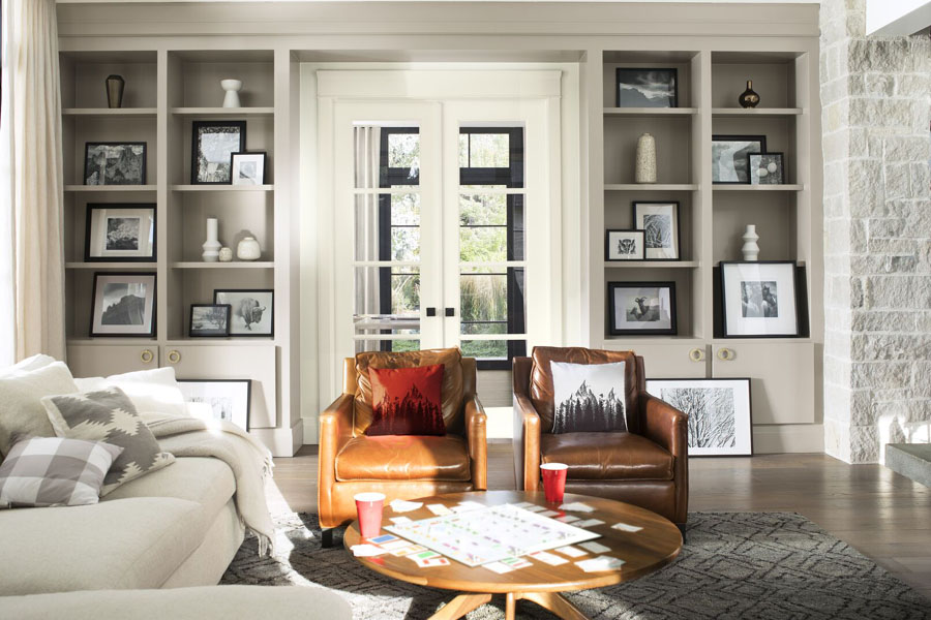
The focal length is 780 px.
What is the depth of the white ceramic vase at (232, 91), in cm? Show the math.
Opposite edges: (230, 79), (230, 108)
True span: about 19.1 cm
Span in pixels = 108 - 79 = 29 px
Distance from the camera = focal length * true span / span in pixels = 780 * 19.1 / 29 = 513.7 cm
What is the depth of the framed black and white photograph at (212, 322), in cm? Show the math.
Opposite edges: (189, 319), (231, 319)
True span: about 27.8 cm
Span in pixels = 231 - 189 = 42 px
Distance from the camera = focal length * true span / span in pixels = 780 * 27.8 / 42 = 516.3 cm
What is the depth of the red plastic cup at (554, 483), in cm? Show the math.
Opposite edges: (554, 462), (554, 503)
True span: about 14.1 cm
Span in pixels = 503 - 462 = 41 px
Distance from the camera = focal length * true span / span in pixels = 780 * 14.1 / 41 = 268.2 cm
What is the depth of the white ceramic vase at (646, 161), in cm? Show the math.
Opposite edges: (646, 132), (645, 183)
True span: about 33.5 cm
Span in pixels = sqrt((646 - 645)^2 + (183 - 132)^2) = 51 px
Distance from the camera = focal length * true span / span in pixels = 780 * 33.5 / 51 = 512.4 cm
